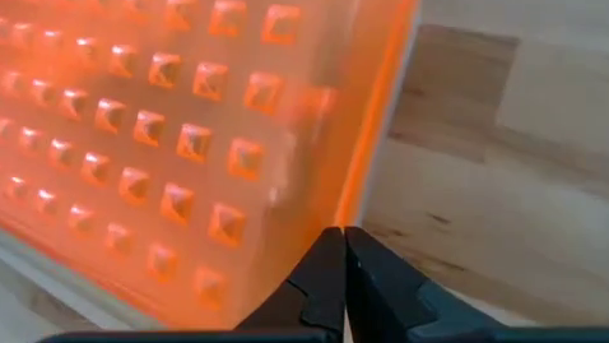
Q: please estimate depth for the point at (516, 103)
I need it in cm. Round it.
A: 14 centimetres
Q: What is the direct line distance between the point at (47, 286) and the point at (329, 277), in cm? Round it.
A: 22 centimetres
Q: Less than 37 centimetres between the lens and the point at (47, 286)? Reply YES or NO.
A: YES
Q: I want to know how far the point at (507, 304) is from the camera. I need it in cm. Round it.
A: 13 centimetres
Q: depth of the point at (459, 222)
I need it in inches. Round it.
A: 6 inches
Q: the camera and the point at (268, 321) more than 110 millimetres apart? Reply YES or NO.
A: NO
